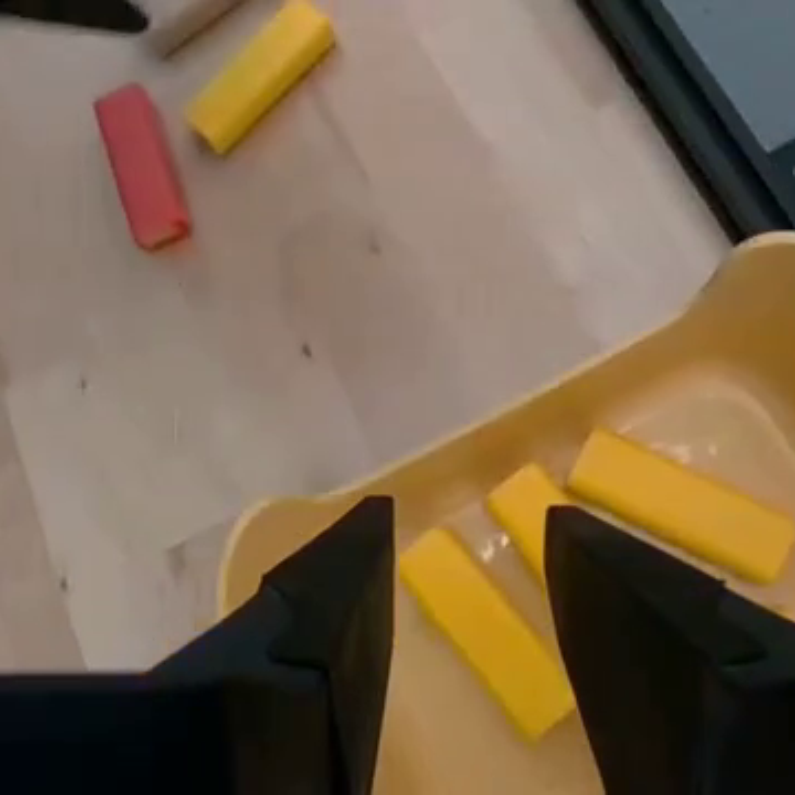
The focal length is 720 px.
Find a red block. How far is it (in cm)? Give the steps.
Position in the image: (131, 129)
Edges: (115, 175), (170, 158)
Span in the image = √((170 - 115)² + (175 - 158)²) = 58 px
Physical span ≈ 2.5 cm
Depth = focal length × physical span / span in the image = 720 × 2.5 / 58 = 31.0 cm
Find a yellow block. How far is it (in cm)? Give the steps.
Position in the image: (283, 51)
Edges: (239, 54), (281, 96)
Span in the image = √((281 - 239)² + (96 - 54)²) = 59 px
Physical span ≈ 2.6 cm
Depth = focal length × physical span / span in the image = 720 × 2.6 / 59 = 31.7 cm
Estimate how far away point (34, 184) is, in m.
0.34
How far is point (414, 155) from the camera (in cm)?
30.6
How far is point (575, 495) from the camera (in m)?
0.26
